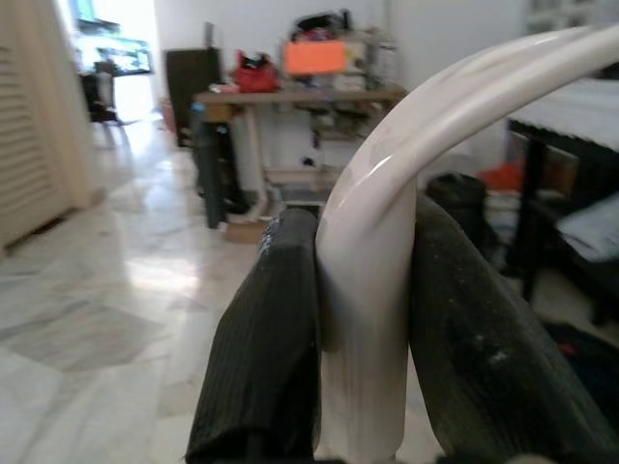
> Does the point at (296, 240) lie farther from the camera than the point at (594, 246)? True or false?
false
> Does the point at (401, 185) lie farther from the camera than the point at (608, 143)? True or false?
false
> Does the point at (432, 293) lie farther from the camera than the point at (137, 447)? True or false?
false
> How far is the point at (301, 246) from me, looking through this camera? No need to be exact.
The camera sees the point at (301, 246) at a depth of 7 cm.
